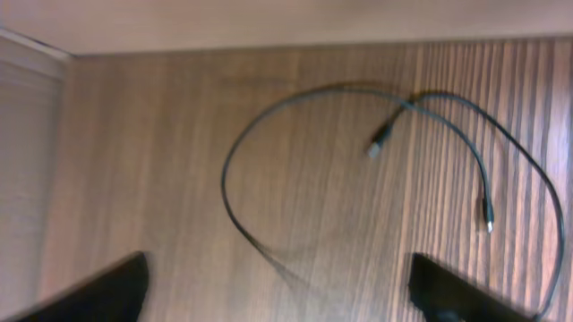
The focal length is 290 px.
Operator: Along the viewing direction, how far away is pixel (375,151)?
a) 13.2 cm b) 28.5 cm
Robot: b)
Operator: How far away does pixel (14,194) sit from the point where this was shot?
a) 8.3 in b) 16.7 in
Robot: b)
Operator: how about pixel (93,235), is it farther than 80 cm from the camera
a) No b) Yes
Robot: a)
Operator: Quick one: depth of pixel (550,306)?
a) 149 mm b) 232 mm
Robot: b)
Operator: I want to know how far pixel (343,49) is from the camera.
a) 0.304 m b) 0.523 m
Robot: a)
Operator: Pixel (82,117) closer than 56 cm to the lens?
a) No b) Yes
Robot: b)
